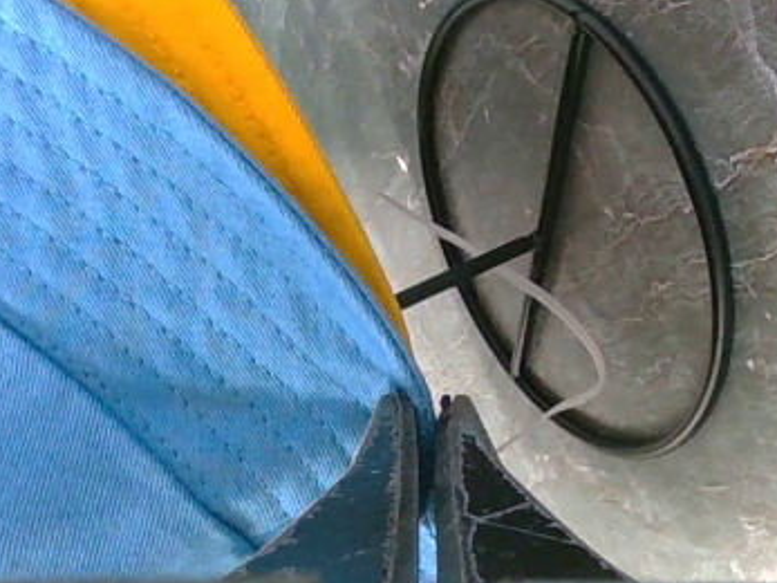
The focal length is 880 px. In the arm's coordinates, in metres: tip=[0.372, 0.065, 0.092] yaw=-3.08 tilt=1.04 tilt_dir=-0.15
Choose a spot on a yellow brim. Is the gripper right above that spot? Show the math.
Yellow brim: at (155, 7)
Where the gripper would land: (432, 422)
Gap right in the image ≈ -0.049 m
Gap up in the image ≈ 0.059 m
Image right, in the arm's axes = (cos(yaw), sin(yaw)) = (cos(-3.08), sin(-3.08)) = (-0.998, -0.062)
Image up, in the arm's axes = (-sin(yaw), cos(yaw)) = (0.062, -0.998)
Move = gap right · image right + gap up · image up = -0.049 · (-0.998, -0.062) + 0.059 · (0.062, -0.998) = (0.053, -0.056) m
Target = tip + move = (0.372, 0.065) + (0.053, -0.056) = (0.425, 0.009) m
Distance to move = √(0.053² + (-0.056)²) = 0.077 m
Lined up (within 0.02 m)? 0.077 ≥ 0.02, so no
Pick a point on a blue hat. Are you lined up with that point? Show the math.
Blue hat: at (63, 299)
Where the gripper would land: (432, 422)
Gap right in the image ≈ -0.036 m
Gap up in the image ≈ 0.021 m
Image right, in the arm's axes = (cos(yaw), sin(yaw)) = (cos(-3.08), sin(-3.08)) = (-0.998, -0.062)
Image up, in the arm's axes = (-sin(yaw), cos(yaw)) = (0.062, -0.998)
Move = gap right · image right + gap up · image up = -0.036 · (-0.998, -0.062) + 0.021 · (0.062, -0.998) = (0.037, -0.019) m
Target = tip + move = (0.372, 0.065) + (0.037, -0.019) = (0.409, 0.046) m
Distance to move = √(0.037² + (-0.019)²) = 0.042 m
Lined up (within 0.02 m)? 0.042 ≥ 0.02, so no
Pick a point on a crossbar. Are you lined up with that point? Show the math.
Crossbar: at (554, 187)
Where the gripper would land: (432, 422)
Gap right in the image ≈ -0.079 m (as if seen from straight overhead; perspective puts the point's pixel right of the landing spot)
Gap up in the image ≈ -0.022 m (as if seen from straight overhead; perspective puts the point's pixel above the landing spot)
Image right, in the arm's axes = (cos(yaw), sin(yaw)) = (cos(-3.08), sin(-3.08)) = (-0.998, -0.062)
Image up, in the arm's axes = (-sin(yaw), cos(yaw)) = (0.062, -0.998)
Move = gap right · image right + gap up · image up = -0.079 · (-0.998, -0.062) + (-0.022) · (0.062, -0.998) = (0.077, 0.027) m
Target = tip + move = (0.372, 0.065) + (0.077, 0.027) = (0.449, 0.092) m
Distance to move = √(0.077² + 0.027²) = 0.082 m
Lined up (within 0.02 m)? 0.082 ≥ 0.02, so no
